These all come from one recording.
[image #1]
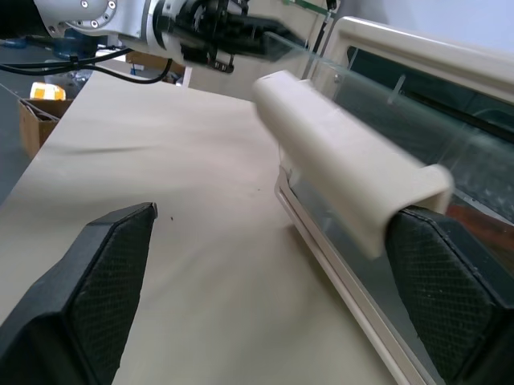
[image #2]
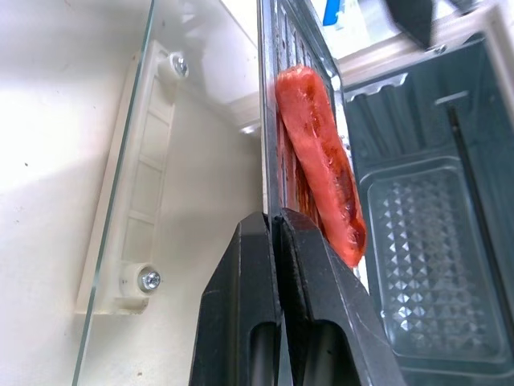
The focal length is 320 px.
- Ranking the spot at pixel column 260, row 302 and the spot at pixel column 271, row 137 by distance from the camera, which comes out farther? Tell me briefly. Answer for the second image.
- I'd go with the spot at pixel column 271, row 137.
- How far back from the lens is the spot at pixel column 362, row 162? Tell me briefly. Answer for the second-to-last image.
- Approximately 10.4 cm.
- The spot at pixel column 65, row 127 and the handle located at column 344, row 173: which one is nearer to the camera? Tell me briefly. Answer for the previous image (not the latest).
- The handle located at column 344, row 173 is closest.
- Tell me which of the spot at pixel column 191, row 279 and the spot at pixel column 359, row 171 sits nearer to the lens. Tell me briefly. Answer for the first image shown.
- Should be the spot at pixel column 359, row 171.
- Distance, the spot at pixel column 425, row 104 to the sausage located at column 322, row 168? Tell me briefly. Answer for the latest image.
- Just about 20.9 cm.
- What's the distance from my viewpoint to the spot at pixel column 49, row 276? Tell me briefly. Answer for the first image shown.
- About 6.1 cm.
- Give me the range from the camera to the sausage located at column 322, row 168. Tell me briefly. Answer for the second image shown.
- 12.3 cm, roughly.
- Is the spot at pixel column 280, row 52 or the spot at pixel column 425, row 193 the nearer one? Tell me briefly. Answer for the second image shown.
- The spot at pixel column 280, row 52 is closest.
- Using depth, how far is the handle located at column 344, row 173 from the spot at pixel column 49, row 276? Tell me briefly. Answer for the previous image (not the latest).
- approx 8.6 cm
